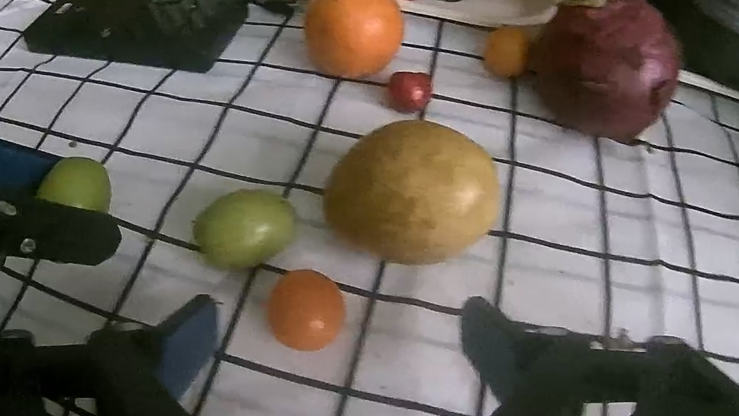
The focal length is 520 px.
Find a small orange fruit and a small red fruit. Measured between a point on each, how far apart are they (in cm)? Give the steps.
Small orange fruit: at (306, 311), depth ≈ 16.8 cm
Small red fruit: at (410, 89), depth ≈ 24.9 cm
Gap across the image ≈ 9.8 cm
Depth gap = 24.9 - 16.8 = 8.1 cm
Straight-line distance = sqrt(gap across the image^2 + depth gap^2) = sqrt(9.8^2 + 8.1^2) = 12.7 cm
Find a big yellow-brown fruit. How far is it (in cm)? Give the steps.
Pixel: (414, 192)
Edges: (341, 159), (491, 227)
Span in the image = sqrt((491 - 341)^2 + (227 - 159)^2) = 165 px
Physical span ≈ 5.8 cm
Distance from the camera = focal length * physical span / span in the image = 520 * 5.8 / 165 = 18.3 cm
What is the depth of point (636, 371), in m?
0.07
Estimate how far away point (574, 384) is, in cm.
7.2
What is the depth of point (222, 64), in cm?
28.2
